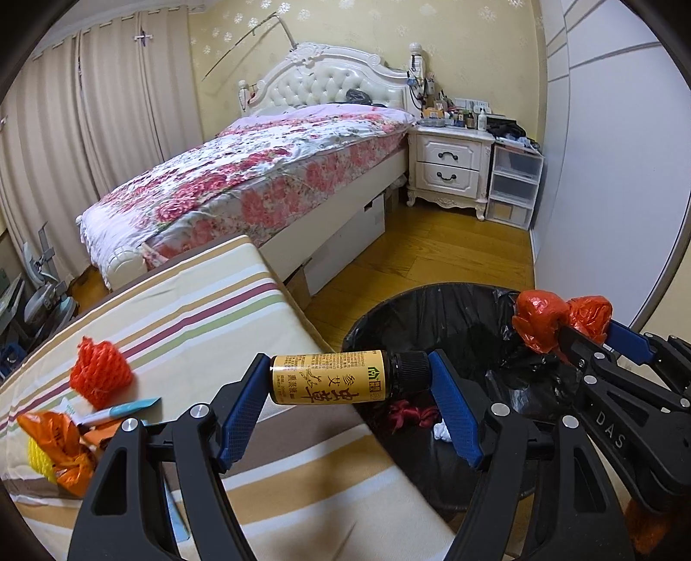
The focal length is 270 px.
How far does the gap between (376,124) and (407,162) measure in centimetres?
50.9

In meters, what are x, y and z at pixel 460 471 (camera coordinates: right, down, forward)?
(0.111, 0.182, 0.203)

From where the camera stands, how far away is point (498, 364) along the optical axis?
0.982ft

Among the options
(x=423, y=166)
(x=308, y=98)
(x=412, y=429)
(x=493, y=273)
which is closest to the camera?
(x=412, y=429)

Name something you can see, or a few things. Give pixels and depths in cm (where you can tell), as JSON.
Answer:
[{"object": "yellow net", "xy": [39, 460]}, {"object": "small amber bottle", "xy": [331, 378], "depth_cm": 10.6}, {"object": "orange foam net", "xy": [102, 373]}, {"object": "blue-white wrapper", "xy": [125, 410]}, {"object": "orange bag", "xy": [61, 445]}, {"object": "black-lined trash bin", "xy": [367, 322], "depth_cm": 29.6}]

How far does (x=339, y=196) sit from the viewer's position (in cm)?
102.6

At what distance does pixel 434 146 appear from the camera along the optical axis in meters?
1.389

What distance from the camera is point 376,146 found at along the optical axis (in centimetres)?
114.4

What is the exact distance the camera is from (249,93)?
207.8cm

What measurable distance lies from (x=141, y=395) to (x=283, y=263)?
722 millimetres

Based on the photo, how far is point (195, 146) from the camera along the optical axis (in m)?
2.361

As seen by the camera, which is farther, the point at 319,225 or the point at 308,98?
the point at 308,98

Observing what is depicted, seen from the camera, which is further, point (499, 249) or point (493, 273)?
point (499, 249)

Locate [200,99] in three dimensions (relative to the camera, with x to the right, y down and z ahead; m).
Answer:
(-1.720, -2.216, 2.103)

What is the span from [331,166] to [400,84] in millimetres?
1275

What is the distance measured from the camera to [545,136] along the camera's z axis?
1137mm

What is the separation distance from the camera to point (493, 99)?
4.236 feet

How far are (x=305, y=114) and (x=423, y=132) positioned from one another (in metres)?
0.836
